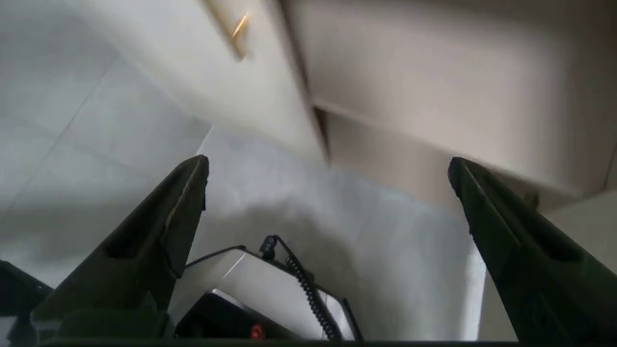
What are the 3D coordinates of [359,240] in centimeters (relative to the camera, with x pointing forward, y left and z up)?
(82.3, -13.3, -17.6)

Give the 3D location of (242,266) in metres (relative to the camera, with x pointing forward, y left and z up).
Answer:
(0.632, 0.132, -0.187)

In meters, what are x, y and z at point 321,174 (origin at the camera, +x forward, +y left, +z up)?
(0.898, -0.038, -0.005)

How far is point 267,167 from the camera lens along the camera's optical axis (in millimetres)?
932

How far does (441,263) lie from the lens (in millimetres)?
770

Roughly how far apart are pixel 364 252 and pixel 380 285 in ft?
0.29

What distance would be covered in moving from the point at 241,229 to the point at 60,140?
467mm

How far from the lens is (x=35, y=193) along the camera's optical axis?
607 millimetres

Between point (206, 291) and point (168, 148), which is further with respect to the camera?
point (168, 148)

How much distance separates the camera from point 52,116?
0.58 m

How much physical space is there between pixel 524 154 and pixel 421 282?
0.47 meters

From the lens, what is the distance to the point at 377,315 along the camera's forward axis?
2.499 ft

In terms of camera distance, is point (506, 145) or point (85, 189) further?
point (85, 189)

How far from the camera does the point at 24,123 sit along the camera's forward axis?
1.774 feet

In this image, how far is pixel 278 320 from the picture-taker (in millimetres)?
595

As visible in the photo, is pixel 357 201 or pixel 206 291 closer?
pixel 206 291

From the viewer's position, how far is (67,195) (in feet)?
2.18

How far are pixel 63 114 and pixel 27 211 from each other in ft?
0.67

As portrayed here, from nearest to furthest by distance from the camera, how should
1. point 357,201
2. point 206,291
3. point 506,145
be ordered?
point 506,145 → point 206,291 → point 357,201

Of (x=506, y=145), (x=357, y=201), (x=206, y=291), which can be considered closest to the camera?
(x=506, y=145)

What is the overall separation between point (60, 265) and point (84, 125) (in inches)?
13.50

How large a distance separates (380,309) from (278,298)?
0.970 ft

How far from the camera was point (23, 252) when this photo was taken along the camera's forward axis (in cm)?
63.7
